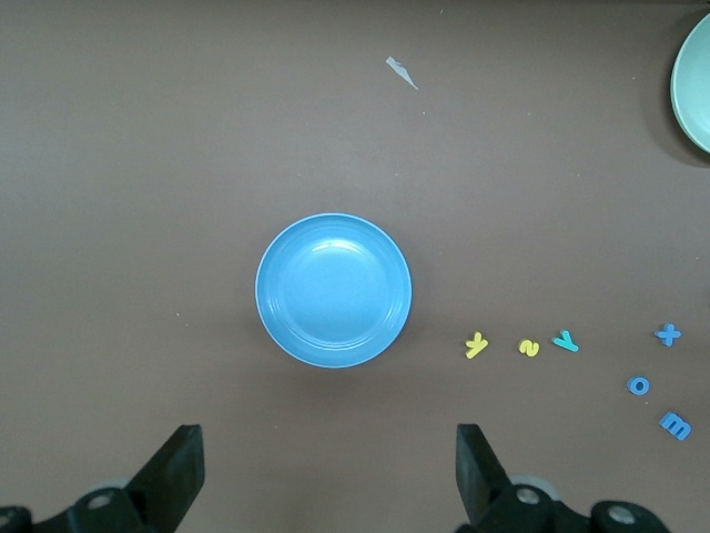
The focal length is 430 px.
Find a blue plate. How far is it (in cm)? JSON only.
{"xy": [334, 282], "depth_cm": 56.2}
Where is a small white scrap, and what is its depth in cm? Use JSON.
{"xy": [391, 61], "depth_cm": 54.3}
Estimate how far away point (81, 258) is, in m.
0.566
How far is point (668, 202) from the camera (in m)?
0.558
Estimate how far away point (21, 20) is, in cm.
53.9
